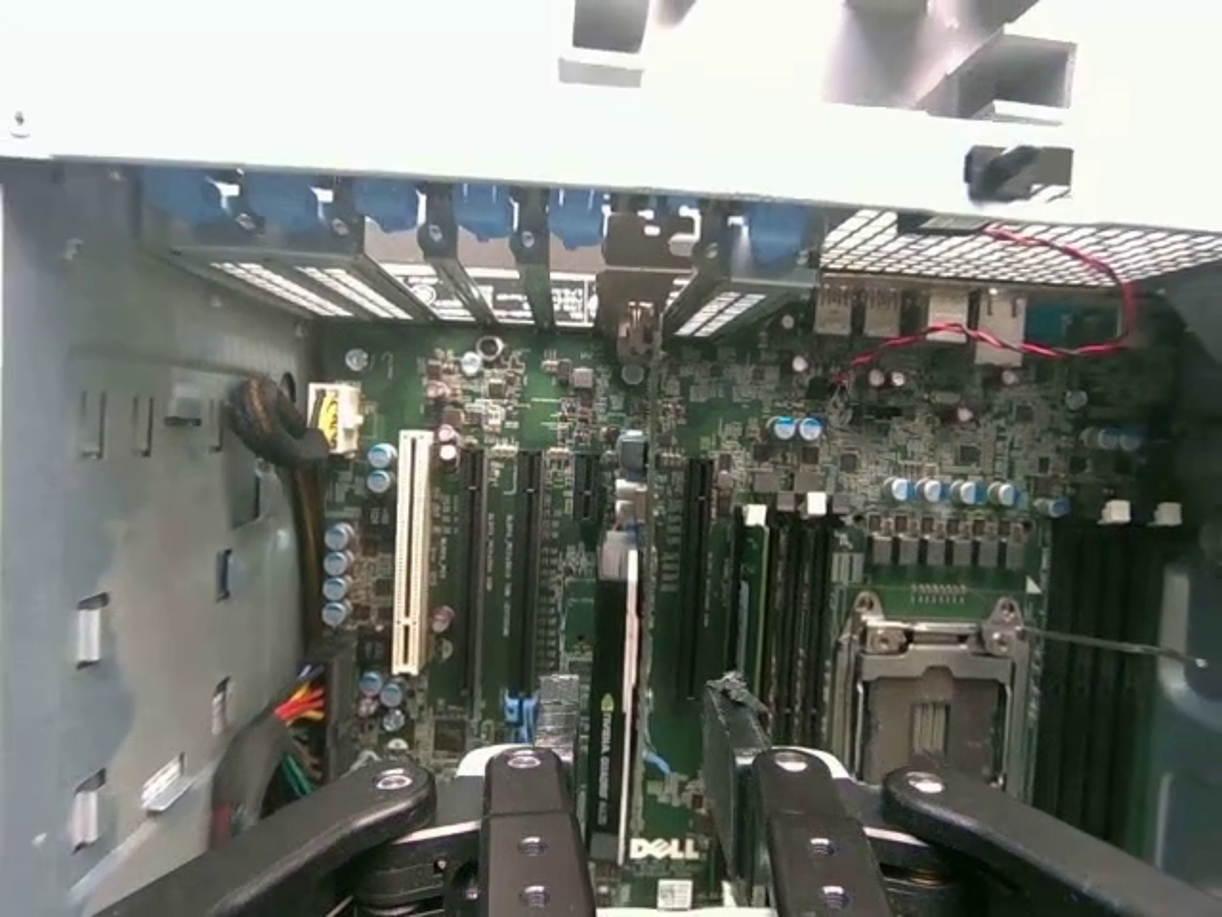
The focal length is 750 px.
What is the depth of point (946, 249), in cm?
20.9
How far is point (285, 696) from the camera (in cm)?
23.7
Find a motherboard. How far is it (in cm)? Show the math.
Location: (575, 533)
Edge pixels: (334, 629), (1050, 574)
Size in pixels = sqrt((1050 - 334)**2 + (629 - 574)**2) = 718 px
Actual size ~ 27.1 cm
Depth = focal length * actual size / size in pixels = 750 * 27.1 / 718 = 28.3 cm
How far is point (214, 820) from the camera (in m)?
0.207
